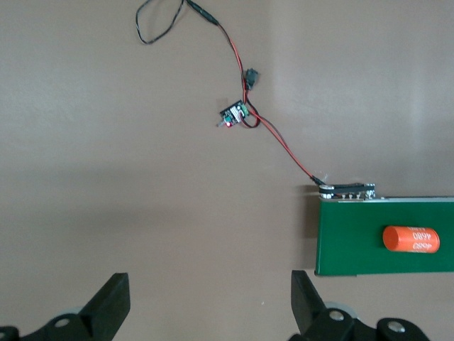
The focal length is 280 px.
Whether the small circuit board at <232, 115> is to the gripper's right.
yep

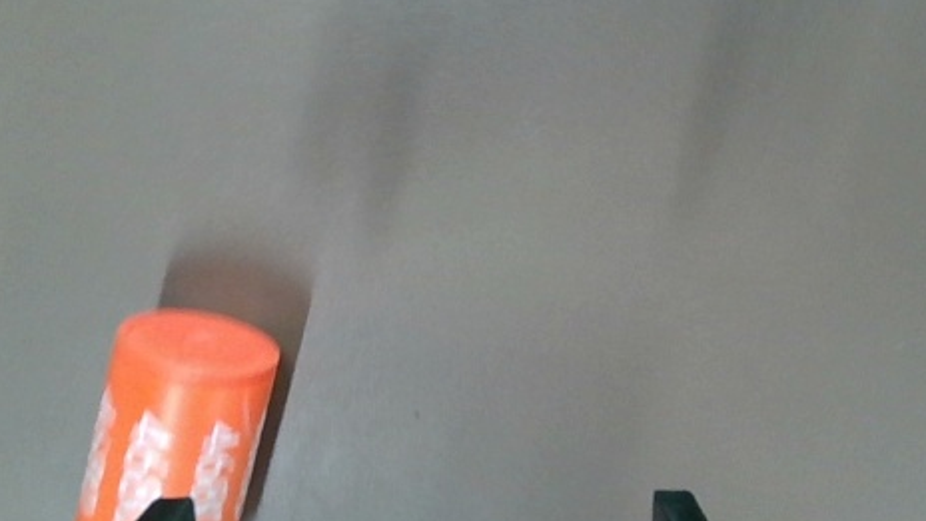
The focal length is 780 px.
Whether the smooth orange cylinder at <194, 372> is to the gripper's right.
nope

